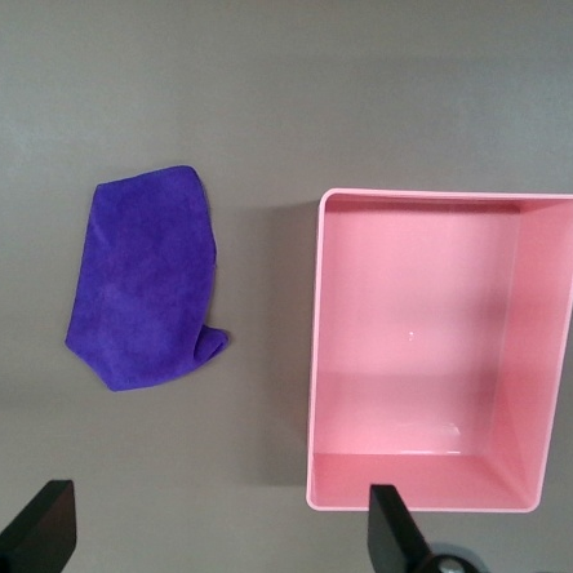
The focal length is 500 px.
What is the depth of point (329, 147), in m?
0.527
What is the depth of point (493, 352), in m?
0.576
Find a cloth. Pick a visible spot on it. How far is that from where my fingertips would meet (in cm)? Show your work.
Where the fingertips would meet: at (227, 493), depth ~ 16.4 cm
Cloth: at (149, 276), depth ~ 55.4 cm
Ahead = object depth - fingertip depth = 55.4 - 16.4 = 39.0 cm
Right of the fingertips ~ -11.2 cm
Down from the fingertips ~ -9.8 cm
Total distance = sqrt(ahead**2 + right**2 + down**2) = sqrt(39.0**2 + (-11.2)**2 + (-9.8)**2) = 41.7 cm
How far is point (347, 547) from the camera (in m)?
0.638
